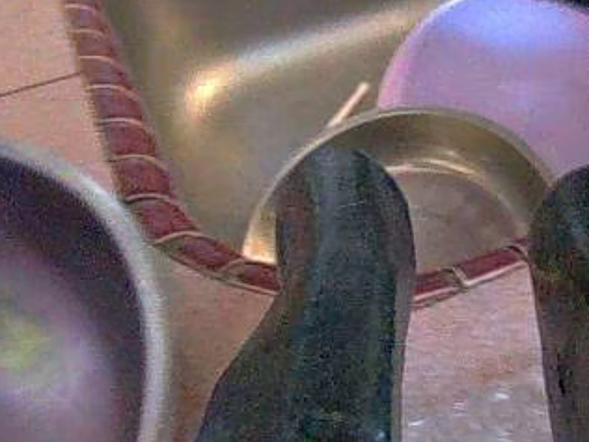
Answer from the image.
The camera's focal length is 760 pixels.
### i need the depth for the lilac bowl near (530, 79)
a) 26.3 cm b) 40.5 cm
b

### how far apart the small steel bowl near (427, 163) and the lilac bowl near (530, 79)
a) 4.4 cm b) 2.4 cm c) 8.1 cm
c

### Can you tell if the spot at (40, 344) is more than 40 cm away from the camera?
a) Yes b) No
b

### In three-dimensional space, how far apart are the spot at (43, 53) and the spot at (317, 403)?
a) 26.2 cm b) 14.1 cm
a

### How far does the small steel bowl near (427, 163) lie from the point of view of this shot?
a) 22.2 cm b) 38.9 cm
b

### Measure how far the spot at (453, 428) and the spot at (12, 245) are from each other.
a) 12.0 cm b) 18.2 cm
a

